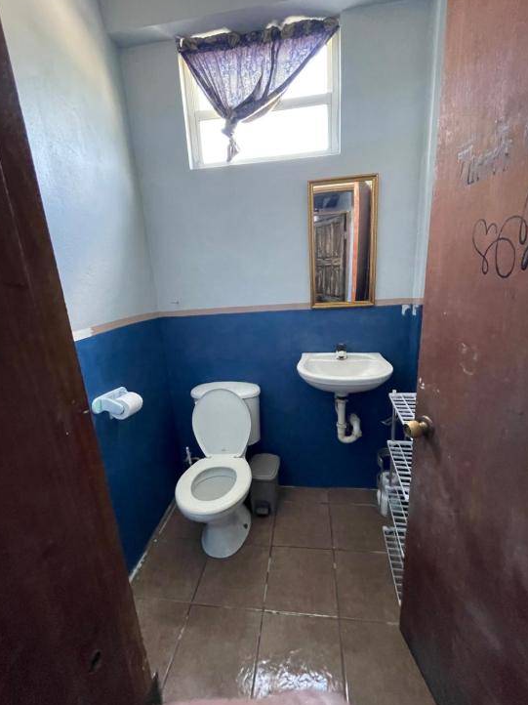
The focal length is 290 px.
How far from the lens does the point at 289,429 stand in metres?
1.87

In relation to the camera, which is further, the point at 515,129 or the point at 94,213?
the point at 94,213

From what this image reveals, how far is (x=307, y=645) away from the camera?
1.13 metres

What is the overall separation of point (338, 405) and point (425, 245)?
36.6 inches

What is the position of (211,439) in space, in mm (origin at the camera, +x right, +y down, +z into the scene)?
(-315, 526, 1749)

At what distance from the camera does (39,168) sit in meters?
1.02

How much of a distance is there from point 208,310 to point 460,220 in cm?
135

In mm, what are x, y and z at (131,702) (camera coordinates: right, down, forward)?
(-316, 837, 700)

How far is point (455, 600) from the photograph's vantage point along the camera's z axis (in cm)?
78

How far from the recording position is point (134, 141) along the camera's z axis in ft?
5.21

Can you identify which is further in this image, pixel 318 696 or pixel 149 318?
pixel 149 318

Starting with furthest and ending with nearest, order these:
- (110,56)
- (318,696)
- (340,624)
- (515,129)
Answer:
(110,56), (340,624), (318,696), (515,129)

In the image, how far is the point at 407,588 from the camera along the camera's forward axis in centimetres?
104

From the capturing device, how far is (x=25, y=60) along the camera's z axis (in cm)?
100

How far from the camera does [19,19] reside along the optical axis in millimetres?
975

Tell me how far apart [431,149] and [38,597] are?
74.9 inches

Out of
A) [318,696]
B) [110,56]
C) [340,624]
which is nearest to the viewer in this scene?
[318,696]

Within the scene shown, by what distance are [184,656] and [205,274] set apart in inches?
68.3

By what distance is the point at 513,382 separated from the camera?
1.78ft

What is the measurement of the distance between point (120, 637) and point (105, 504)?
0.32 meters

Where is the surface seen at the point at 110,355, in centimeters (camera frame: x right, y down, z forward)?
(-72, 2, 138)

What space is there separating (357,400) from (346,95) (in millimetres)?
1590
